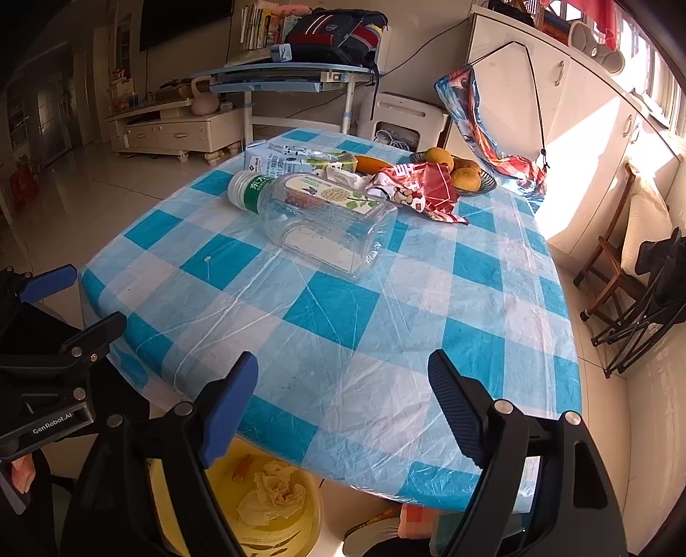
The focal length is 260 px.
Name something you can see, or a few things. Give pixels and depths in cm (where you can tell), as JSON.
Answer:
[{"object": "fruit bowl", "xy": [463, 173], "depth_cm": 33.7}, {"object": "yellow bin", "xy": [274, 505], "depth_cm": 35.0}, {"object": "blue checked table", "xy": [428, 342], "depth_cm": 17.4}, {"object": "clear plastic bottle", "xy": [325, 218]}, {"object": "folded black chair", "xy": [651, 291]}, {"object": "blue milk carton", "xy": [279, 156], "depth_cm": 24.4}]

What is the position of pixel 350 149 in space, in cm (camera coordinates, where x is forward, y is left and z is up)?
(41.2, -1.4, 23.9)

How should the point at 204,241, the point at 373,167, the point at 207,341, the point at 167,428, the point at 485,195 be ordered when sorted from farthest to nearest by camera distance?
1. the point at 485,195
2. the point at 373,167
3. the point at 204,241
4. the point at 207,341
5. the point at 167,428

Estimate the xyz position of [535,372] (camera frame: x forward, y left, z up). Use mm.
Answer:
(159, -152, -67)

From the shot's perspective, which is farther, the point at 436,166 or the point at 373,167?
the point at 373,167

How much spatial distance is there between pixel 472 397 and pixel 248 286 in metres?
0.168

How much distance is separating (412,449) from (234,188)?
0.255 m

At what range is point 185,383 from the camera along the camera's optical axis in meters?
0.135

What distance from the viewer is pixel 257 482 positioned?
0.378m

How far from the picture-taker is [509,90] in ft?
2.060

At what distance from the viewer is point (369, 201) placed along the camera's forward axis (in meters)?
0.188

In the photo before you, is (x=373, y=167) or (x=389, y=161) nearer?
(x=373, y=167)

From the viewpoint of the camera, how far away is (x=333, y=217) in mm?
184

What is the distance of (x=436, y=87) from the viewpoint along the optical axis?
0.722 m

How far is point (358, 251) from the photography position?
19.2cm

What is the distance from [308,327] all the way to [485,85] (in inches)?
42.54

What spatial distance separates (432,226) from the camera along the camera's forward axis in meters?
0.278

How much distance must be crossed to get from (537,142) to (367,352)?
43.75 inches
